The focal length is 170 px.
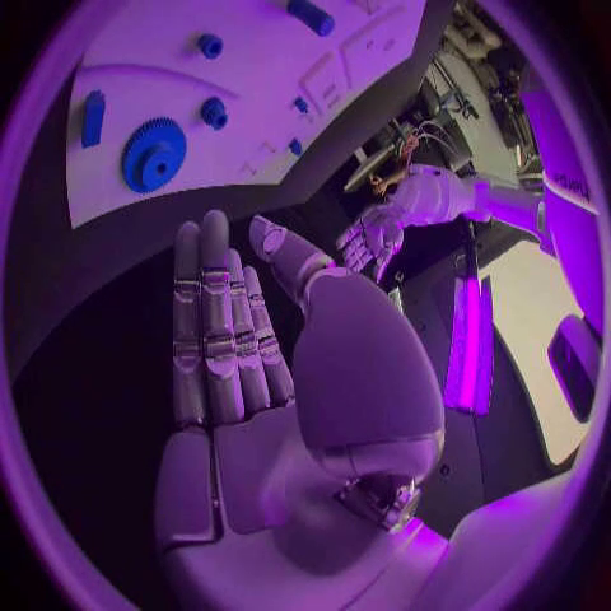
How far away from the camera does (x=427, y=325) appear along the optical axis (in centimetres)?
174.4

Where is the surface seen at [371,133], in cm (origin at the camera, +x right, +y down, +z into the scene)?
(25.9, -50.5, 47.5)

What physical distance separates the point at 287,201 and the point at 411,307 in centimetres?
219.1

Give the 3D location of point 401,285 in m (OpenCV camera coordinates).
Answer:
(1.631, -0.253, 2.479)

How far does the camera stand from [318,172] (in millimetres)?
527

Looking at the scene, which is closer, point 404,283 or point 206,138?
point 206,138

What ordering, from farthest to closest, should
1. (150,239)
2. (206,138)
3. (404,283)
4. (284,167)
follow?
(404,283) → (284,167) → (150,239) → (206,138)

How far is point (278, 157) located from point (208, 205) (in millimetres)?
148

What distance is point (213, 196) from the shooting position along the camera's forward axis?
0.796ft

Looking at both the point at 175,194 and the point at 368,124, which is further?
the point at 368,124

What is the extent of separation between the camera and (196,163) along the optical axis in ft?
0.50

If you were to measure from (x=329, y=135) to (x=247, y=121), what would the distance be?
263mm

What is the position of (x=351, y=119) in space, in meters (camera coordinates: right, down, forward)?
(0.125, -0.361, 0.310)

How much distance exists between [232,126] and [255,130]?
1.66 inches

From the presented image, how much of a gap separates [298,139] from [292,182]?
0.19 metres

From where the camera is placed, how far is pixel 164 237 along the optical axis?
21.3 cm

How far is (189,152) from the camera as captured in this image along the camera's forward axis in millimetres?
131

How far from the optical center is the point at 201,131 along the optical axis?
123mm

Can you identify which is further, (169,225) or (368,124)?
(368,124)

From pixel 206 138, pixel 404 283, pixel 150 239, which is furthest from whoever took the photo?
pixel 404 283

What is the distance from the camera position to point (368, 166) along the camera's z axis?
1.31 metres

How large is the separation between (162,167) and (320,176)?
591 millimetres

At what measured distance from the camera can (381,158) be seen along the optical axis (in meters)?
1.24
